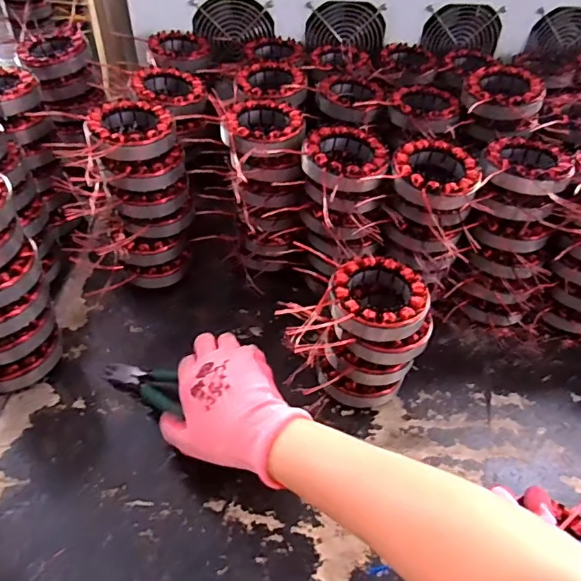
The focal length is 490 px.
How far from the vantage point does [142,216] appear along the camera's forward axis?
1.721ft

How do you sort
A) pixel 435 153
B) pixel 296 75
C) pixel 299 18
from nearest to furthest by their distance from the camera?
pixel 435 153, pixel 296 75, pixel 299 18

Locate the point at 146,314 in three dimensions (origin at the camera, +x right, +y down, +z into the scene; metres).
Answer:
(-0.163, 0.025, 0.559)

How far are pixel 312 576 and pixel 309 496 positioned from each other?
0.095 m

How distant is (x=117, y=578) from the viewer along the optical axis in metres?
0.382

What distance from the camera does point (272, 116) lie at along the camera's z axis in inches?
21.08

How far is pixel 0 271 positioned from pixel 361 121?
0.414 m

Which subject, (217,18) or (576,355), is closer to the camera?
(576,355)

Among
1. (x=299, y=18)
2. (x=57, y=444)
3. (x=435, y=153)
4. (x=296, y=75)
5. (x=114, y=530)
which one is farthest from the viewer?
(x=299, y=18)

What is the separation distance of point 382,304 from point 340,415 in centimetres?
11.6

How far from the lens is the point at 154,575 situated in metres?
0.384

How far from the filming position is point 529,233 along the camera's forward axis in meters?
0.508

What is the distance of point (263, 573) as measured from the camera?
1.269ft

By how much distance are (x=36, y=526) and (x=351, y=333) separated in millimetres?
295

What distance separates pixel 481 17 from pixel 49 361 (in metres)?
0.709

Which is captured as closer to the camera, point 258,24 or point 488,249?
point 488,249

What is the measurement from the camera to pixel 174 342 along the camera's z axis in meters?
0.538

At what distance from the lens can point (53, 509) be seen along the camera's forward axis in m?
0.410

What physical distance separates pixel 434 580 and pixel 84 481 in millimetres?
291

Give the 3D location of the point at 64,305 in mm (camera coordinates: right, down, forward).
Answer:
(-254, 15, 555)

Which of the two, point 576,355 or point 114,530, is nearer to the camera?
point 114,530

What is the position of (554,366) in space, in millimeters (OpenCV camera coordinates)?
(284, 80, 532)

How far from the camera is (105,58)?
27.49 inches
